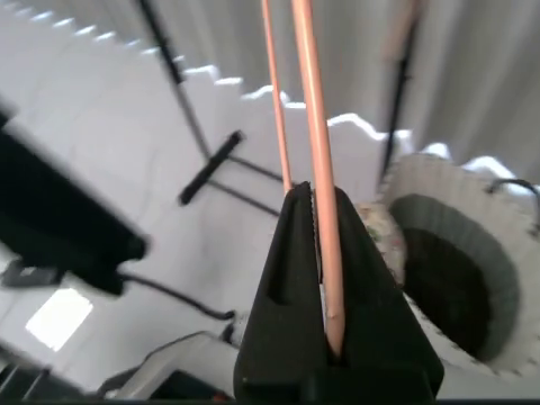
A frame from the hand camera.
### In this photo, does pixel [536, 245] lie less than 4 feet from the point the shot was taken from?
yes

### Which one is deeper in the image, pixel [504, 104] or pixel [372, 169]?
pixel [372, 169]

### What's the depth to pixel [86, 111]? Use feet. Just the number.
6.0

### How far is pixel [233, 108] from me, looking through this camera? Use feet. Just the number.
5.6

### I'm wondering how far pixel [233, 108] is from pixel [372, 169]. Use feet. Just the number.
2.3

### Pixel [515, 164] to pixel [536, 245], how far? Use feet. Just the number.
2.4

